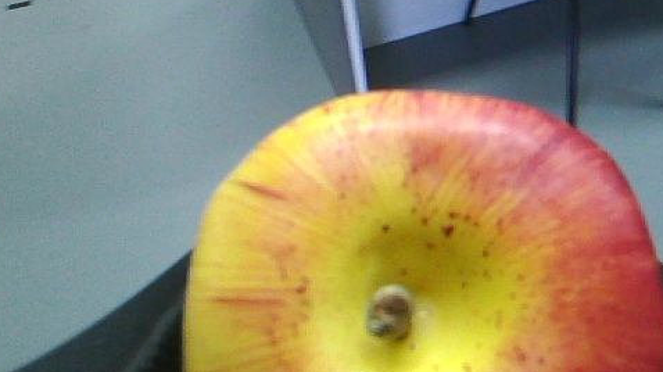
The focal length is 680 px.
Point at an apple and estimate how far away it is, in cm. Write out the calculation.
Location: (425, 289)
Edges: (189, 279), (660, 279)
Span in the image = 660 - 189 = 471 px
True span: about 6.3 cm
Distance = focal length * true span / span in the image = 680 * 6.3 / 471 = 9.1 cm
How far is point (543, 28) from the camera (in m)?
1.87
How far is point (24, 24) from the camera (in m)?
1.93
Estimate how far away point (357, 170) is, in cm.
9.6
